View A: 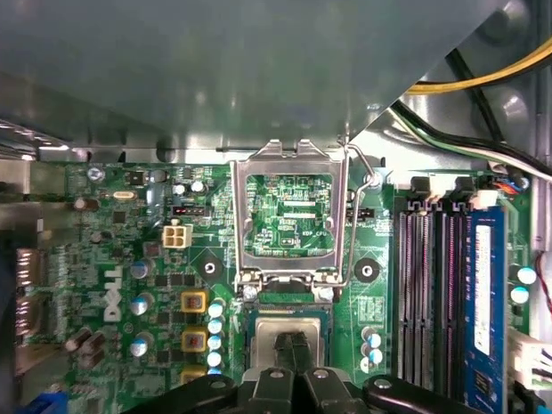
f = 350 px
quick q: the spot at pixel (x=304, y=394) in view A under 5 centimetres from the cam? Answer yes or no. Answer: no
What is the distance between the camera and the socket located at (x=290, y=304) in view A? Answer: 16.7 centimetres
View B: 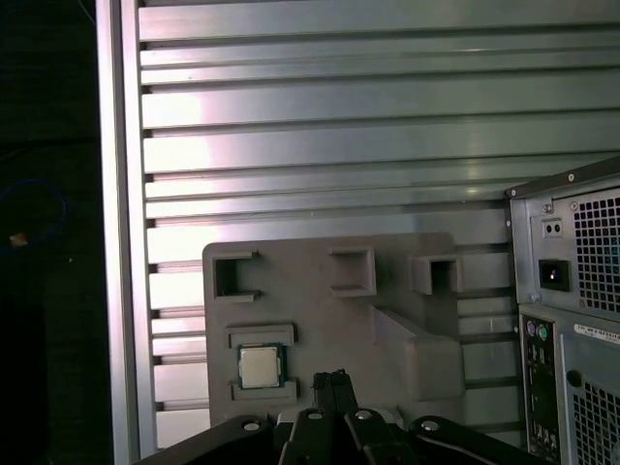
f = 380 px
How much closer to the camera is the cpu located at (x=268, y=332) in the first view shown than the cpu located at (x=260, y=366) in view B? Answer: 15.1 centimetres
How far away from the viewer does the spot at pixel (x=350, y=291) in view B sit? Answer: 29.3 centimetres
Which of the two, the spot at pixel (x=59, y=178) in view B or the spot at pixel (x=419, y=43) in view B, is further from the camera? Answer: the spot at pixel (x=59, y=178) in view B
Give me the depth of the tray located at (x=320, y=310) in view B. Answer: 33.0 centimetres
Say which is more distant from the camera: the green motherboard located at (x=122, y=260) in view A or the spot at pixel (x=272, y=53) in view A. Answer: the green motherboard located at (x=122, y=260) in view A
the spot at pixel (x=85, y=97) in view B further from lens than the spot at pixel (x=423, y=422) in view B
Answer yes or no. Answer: yes
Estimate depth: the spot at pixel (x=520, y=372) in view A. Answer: 15.0 centimetres
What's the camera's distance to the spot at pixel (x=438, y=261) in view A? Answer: 16.7 centimetres
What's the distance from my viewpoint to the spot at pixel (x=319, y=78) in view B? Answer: 34.5 centimetres
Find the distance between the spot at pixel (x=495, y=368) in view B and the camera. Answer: 33.8 centimetres
